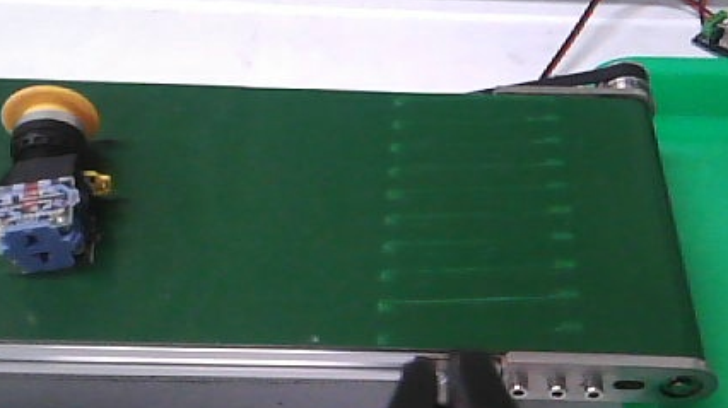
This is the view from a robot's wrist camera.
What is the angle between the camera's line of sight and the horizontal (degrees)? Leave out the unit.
49

